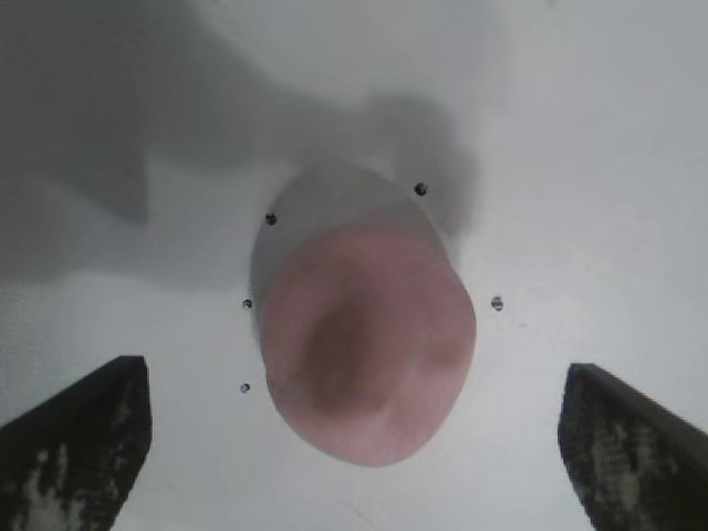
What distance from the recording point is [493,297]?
0.190m

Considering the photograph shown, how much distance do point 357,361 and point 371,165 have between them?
67 millimetres

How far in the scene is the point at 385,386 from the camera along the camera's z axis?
0.483ft

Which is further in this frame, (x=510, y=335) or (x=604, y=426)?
(x=510, y=335)

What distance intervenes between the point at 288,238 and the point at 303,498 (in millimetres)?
92

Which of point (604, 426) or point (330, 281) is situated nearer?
point (604, 426)

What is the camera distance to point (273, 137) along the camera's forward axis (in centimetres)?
18.1

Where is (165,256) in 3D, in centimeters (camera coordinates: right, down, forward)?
(-6.3, 0.1, 18.7)

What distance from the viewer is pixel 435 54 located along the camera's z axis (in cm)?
17.7

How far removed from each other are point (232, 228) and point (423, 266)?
0.213ft

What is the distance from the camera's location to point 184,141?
7.12 inches

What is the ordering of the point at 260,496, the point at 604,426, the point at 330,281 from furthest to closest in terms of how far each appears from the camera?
the point at 260,496 → the point at 330,281 → the point at 604,426

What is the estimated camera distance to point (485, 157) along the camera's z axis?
0.601 feet

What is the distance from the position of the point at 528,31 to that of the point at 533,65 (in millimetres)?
10

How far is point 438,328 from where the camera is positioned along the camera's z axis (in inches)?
6.22

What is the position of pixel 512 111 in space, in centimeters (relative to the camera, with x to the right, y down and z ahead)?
(4.9, -4.5, 18.1)

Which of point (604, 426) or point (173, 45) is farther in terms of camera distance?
point (173, 45)

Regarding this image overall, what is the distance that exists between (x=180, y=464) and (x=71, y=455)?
11.7 cm

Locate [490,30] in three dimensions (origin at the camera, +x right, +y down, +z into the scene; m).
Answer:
(0.041, -0.069, 0.176)

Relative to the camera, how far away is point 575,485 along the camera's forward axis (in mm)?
116

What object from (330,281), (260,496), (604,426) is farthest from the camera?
(260,496)

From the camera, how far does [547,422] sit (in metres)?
0.196

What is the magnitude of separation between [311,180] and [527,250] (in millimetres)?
74
